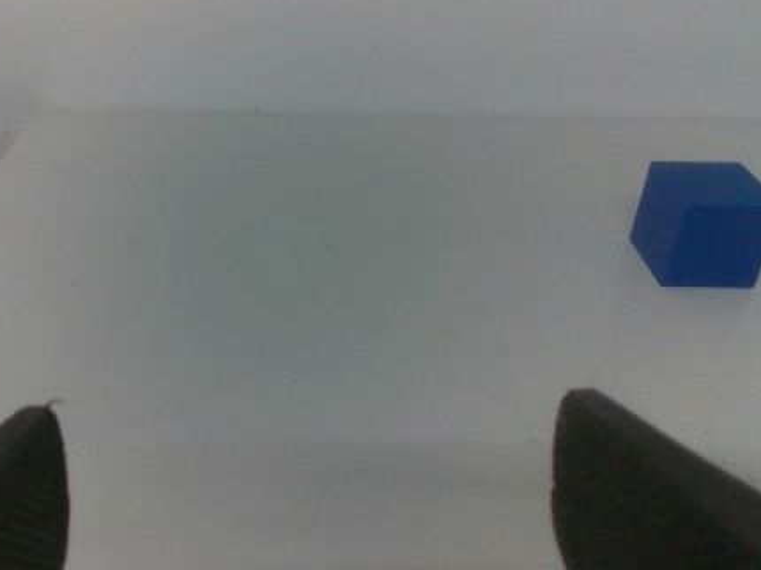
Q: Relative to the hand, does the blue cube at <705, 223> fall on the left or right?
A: right
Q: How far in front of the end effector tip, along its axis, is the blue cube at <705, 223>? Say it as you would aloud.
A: twenty-eight centimetres
